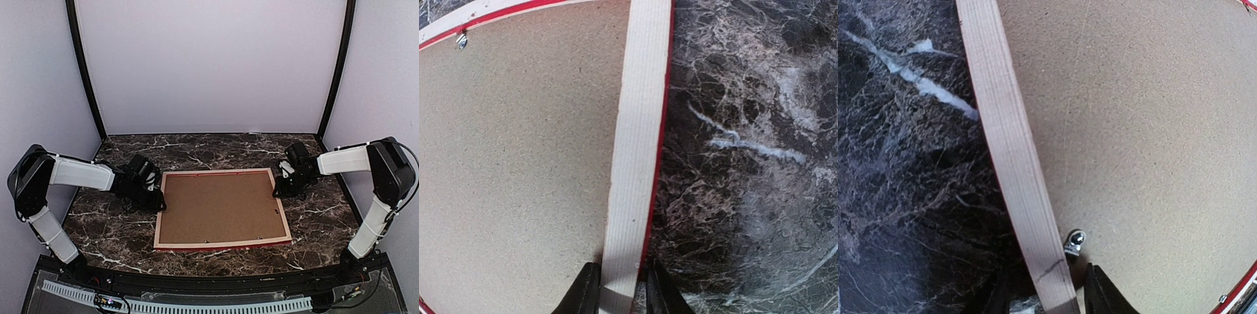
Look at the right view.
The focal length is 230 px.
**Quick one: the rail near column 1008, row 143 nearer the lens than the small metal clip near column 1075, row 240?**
Yes

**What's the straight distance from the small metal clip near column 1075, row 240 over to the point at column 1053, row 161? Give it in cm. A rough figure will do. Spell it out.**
Four centimetres

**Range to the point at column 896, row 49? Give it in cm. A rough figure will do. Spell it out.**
Eight centimetres

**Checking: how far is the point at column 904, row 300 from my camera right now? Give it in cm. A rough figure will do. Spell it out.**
Eight centimetres

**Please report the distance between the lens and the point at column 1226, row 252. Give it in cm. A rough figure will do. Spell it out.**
Thirteen centimetres

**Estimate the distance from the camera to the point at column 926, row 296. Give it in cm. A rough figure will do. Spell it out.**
Nine centimetres

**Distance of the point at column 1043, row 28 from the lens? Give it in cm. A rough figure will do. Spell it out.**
Nine centimetres

